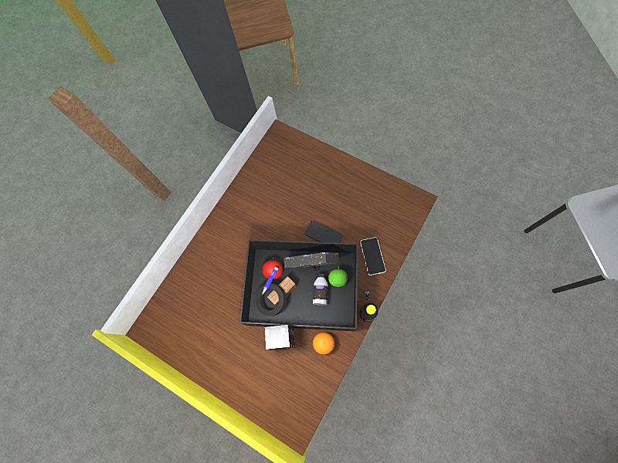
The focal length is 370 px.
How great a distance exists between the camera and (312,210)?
1531 millimetres

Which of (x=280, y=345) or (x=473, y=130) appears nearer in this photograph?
(x=280, y=345)

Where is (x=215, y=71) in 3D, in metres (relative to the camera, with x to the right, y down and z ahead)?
(-0.511, -0.880, 2.058)

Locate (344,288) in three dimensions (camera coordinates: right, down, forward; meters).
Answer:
(0.136, 0.215, 1.421)

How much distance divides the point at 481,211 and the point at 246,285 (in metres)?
1.685

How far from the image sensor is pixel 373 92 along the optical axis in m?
2.679

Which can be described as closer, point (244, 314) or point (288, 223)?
point (244, 314)

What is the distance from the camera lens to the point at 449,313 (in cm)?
217.4

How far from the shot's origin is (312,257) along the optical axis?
4.317 feet

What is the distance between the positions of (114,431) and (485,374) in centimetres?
207.5

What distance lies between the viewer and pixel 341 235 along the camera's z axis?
1481mm

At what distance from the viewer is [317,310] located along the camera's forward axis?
1.401 meters

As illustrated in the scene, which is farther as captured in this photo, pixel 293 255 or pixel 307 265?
pixel 293 255

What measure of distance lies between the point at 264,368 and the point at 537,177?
2110 mm

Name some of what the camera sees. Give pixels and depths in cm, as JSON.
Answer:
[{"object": "bottle", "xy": [320, 290], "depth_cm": 137.1}, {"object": "box", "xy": [311, 260], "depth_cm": 131.7}]

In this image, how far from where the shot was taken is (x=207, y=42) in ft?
6.082

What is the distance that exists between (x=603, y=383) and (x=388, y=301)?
3.939 feet

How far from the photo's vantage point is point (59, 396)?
7.073ft
